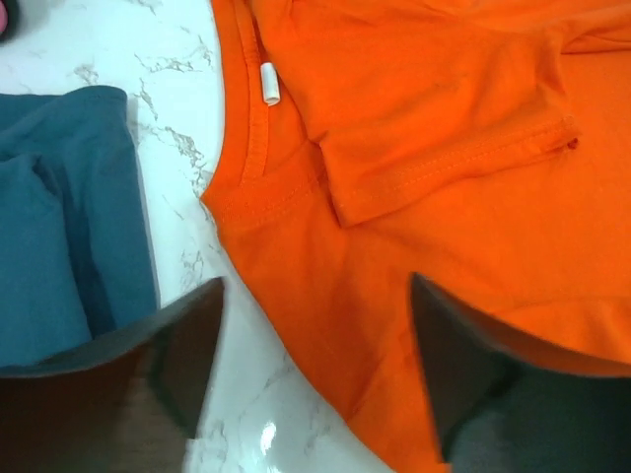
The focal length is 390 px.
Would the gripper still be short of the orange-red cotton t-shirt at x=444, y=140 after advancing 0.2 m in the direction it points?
No
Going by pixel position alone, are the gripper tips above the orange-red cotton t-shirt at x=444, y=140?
No
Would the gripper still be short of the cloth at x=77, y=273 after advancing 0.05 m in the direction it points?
No
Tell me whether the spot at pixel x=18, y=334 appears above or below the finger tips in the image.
Below
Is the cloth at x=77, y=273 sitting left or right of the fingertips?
left
